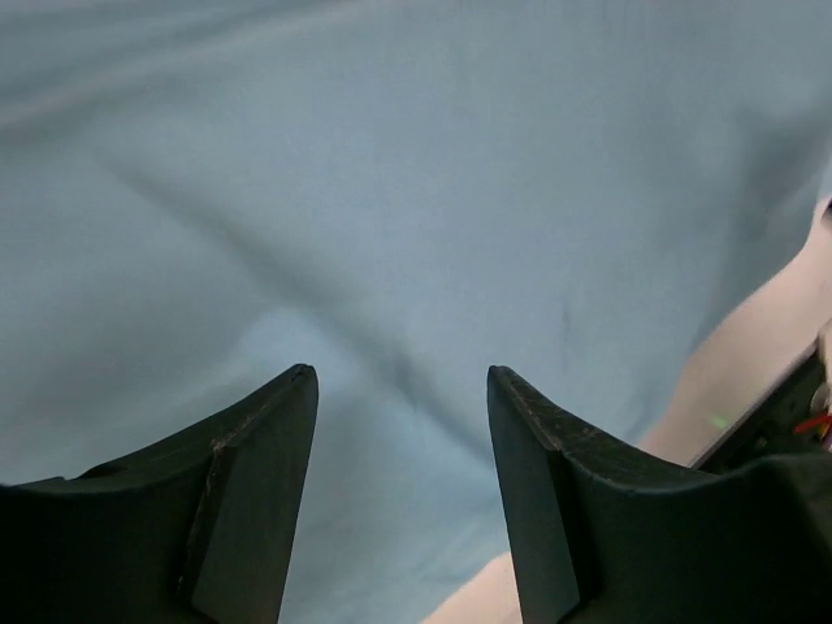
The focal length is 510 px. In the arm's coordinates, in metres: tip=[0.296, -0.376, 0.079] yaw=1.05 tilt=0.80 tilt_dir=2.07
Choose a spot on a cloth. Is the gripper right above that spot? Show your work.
Cloth: at (403, 195)
Where the gripper would land: (343, 337)
Offset right in the picture ≈ 0.027 m
Offset up in the picture ≈ 0.051 m
Picture right, in the arm's axes = (cos(yaw), sin(yaw)) = (cos(1.05), sin(1.05)) = (0.498, 0.867)
Picture up, in the arm's axes = (-sin(yaw), cos(yaw)) = (-0.867, 0.498)
Move = offset right × picture right + offset up × picture up = 0.027 × (0.498, 0.867) + 0.051 × (-0.867, 0.498) = (-0.031, 0.049) m
Target = tip + move = (0.296, -0.376) + (-0.031, 0.049) = (0.265, -0.327) m
Length of the move = √((-0.031)² + 0.049²) = 0.058 m
Lined up (within 0.02 m)? 0.058 ≥ 0.02, so no
